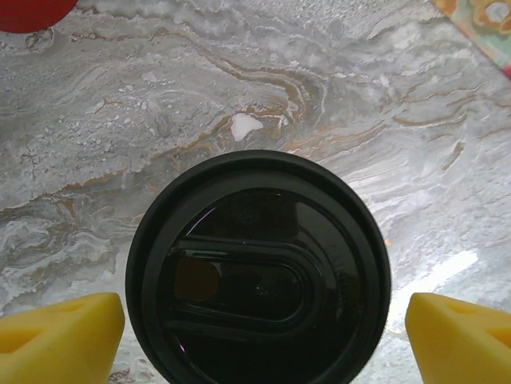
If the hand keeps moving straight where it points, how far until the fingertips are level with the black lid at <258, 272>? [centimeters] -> About 0.7 cm.
